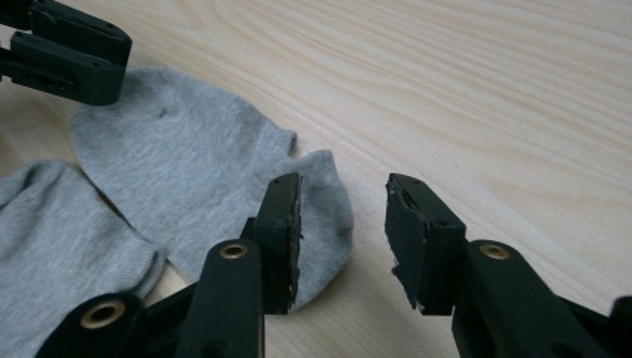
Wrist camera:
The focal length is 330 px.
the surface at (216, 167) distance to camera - 0.15 metres
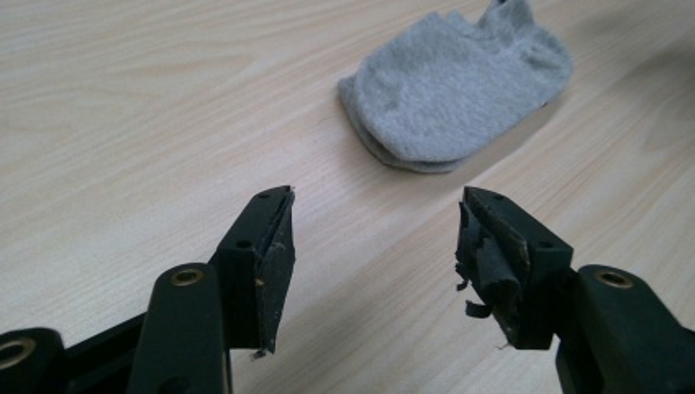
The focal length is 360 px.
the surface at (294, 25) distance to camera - 0.22 metres
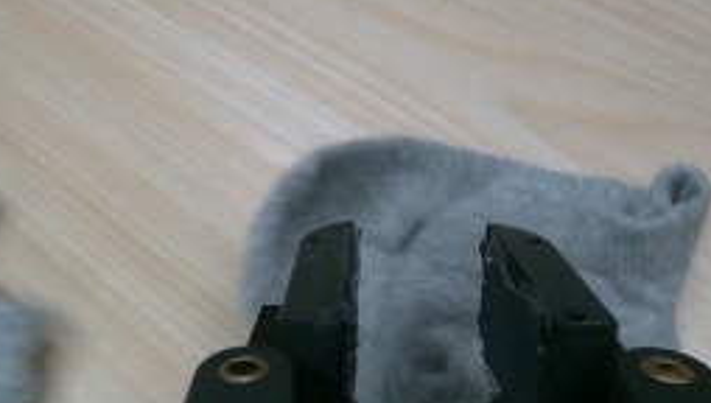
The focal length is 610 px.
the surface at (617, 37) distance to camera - 0.18 metres
